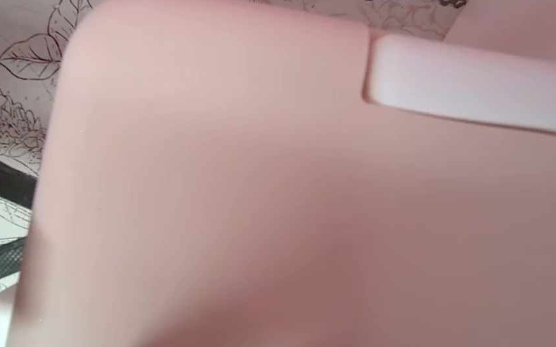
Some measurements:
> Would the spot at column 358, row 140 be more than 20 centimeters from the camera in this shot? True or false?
false
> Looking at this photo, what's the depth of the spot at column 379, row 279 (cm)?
Looks like 10.4 centimeters.
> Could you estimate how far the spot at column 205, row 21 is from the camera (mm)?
Somewhere near 102 millimeters.
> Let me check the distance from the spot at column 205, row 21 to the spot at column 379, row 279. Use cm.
The distance is about 6.7 centimeters.
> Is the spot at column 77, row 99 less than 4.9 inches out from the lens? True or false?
true
